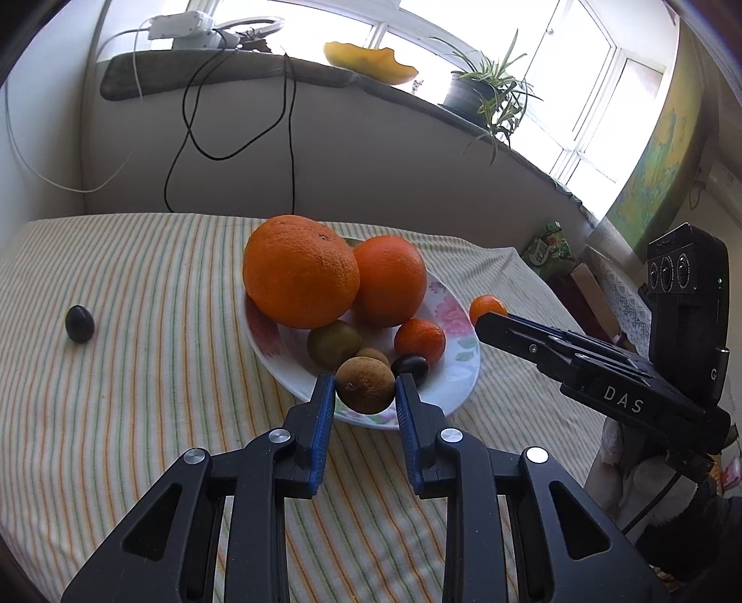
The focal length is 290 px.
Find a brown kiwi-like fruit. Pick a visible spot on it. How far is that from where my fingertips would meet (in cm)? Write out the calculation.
Where the fingertips would meet: pixel (365, 382), depth: about 13.1 cm
Brown kiwi-like fruit: pixel (365, 384), depth: about 11.0 cm
Forward = object depth - fingertip depth = 11.0 - 13.1 = -2.1 cm
Right of the fingertips: about 0.0 cm
Down from the fingertips: about -0.5 cm
Straight-line distance = sqrt(forward^2 + right^2 + down^2) = sqrt((-2.1)^2 + 0.0^2 + (-0.5)^2) = 2.2 cm
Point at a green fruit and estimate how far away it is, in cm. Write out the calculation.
Position in the image: (334, 343)
Opposite edges: (312, 360), (352, 326)
Span in the image = sqrt((352 - 312)^2 + (360 - 326)^2) = 52 px
Real span: about 3.2 cm
Distance from the camera = focal length * real span / span in the image = 290 * 3.2 / 52 = 17.8 cm
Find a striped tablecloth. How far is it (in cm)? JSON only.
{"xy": [139, 371], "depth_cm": 13.0}
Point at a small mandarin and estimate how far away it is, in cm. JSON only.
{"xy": [419, 339], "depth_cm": 18.5}
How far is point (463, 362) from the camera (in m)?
0.20
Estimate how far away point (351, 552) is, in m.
0.10
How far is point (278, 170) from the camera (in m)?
0.42
